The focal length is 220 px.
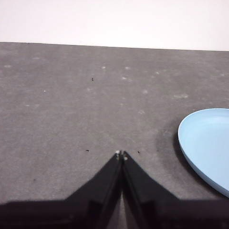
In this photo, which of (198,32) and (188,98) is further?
(198,32)

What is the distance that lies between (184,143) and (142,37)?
0.538m

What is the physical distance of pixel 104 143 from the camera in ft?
1.047

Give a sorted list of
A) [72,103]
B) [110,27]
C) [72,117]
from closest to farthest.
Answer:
[72,117] → [72,103] → [110,27]

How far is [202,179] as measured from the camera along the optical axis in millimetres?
271

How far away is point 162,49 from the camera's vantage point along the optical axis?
2.527 ft

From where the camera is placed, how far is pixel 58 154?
0.297m

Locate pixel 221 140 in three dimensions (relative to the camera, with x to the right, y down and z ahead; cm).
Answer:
(16.7, 4.0, 33.4)

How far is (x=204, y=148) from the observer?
12.40 inches

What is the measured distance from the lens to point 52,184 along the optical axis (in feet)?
0.832

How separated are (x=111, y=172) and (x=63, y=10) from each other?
70.9cm

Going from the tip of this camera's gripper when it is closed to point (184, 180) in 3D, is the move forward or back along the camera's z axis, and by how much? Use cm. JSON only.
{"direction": "forward", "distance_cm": 13.6}

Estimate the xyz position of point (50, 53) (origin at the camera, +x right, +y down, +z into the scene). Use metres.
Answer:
(-0.191, -0.183, 0.655)

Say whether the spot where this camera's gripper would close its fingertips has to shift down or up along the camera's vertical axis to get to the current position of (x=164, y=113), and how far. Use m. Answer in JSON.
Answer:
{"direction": "up", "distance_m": 0.028}

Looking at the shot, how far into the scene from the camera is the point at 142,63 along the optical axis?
0.634 meters

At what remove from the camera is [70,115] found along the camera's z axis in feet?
1.238

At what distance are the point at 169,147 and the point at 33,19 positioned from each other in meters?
0.620

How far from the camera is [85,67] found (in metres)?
0.576

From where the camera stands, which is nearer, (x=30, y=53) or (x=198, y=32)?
(x=30, y=53)

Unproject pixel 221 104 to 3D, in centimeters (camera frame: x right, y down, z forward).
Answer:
(22.3, -2.0, 44.6)

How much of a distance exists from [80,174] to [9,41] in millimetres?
637

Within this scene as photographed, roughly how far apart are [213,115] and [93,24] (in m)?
0.519

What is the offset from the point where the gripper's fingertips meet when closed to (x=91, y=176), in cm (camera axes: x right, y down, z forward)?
(-3.2, 4.9, 13.4)

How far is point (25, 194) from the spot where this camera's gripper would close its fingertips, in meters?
0.160

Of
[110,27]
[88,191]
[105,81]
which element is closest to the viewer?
[88,191]

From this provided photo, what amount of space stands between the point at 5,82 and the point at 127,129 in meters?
0.296

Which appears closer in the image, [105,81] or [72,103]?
[72,103]
